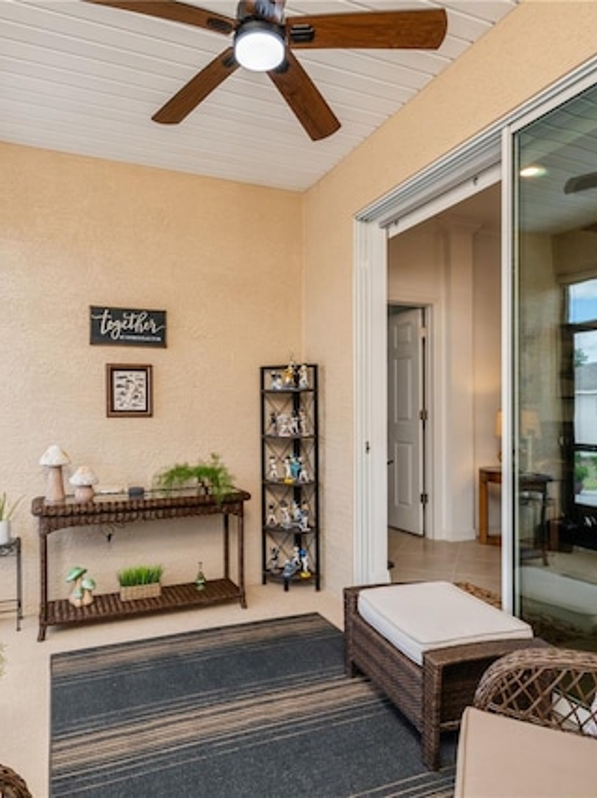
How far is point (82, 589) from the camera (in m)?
3.07
